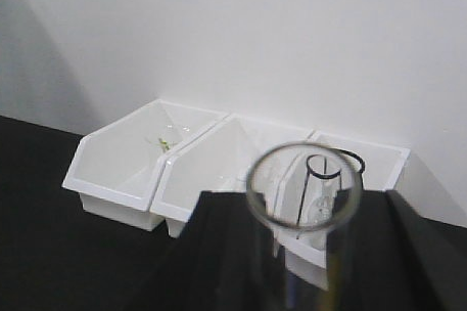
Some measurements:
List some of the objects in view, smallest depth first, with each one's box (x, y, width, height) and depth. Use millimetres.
white plastic bin: [311, 131, 99, 60]; 787 mm
white plastic bin: [151, 115, 162, 122]; 850 mm
white plastic bin: [62, 100, 164, 130]; 854 mm

